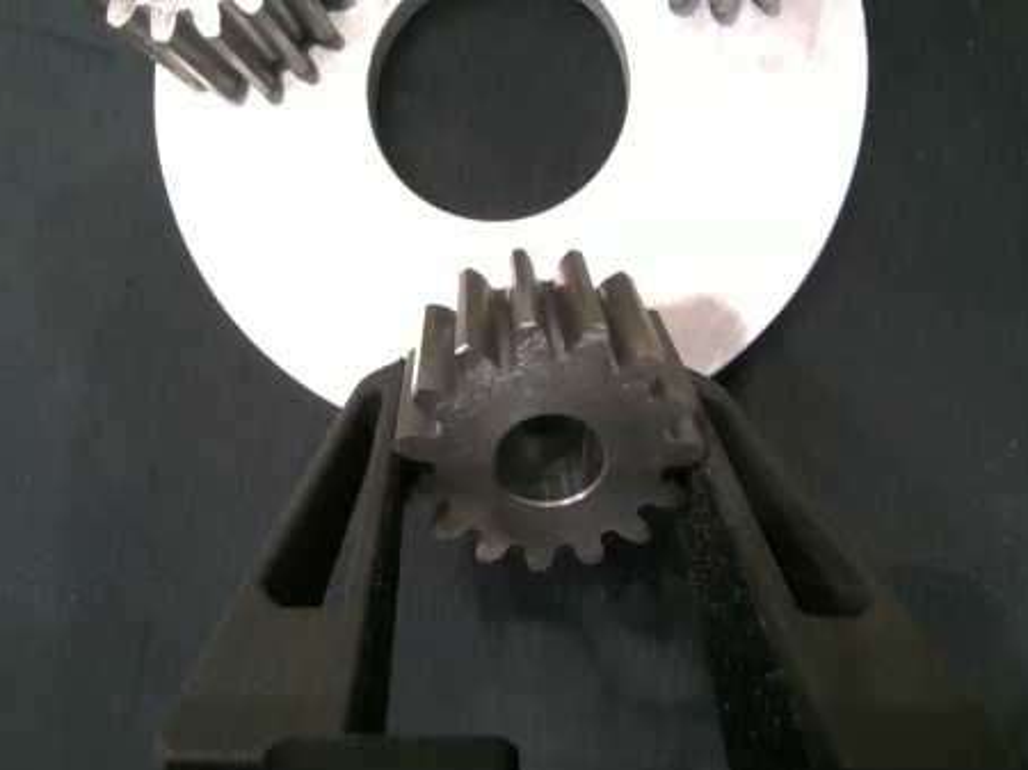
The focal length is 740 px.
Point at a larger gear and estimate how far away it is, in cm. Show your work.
Location: (531, 458)
Endpoints: (480, 275), (603, 543)
Size in pixels = √((603 − 480)² + (543 − 275)²) = 295 px
Actual size ≈ 4.5 cm
Depth = focal length × actual size / size in pixels = 740 × 4.5 / 295 = 11.3 cm
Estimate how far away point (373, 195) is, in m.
0.146
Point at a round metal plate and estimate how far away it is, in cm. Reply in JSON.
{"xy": [327, 252], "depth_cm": 14.7}
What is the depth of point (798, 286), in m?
0.146
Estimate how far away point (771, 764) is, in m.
0.076
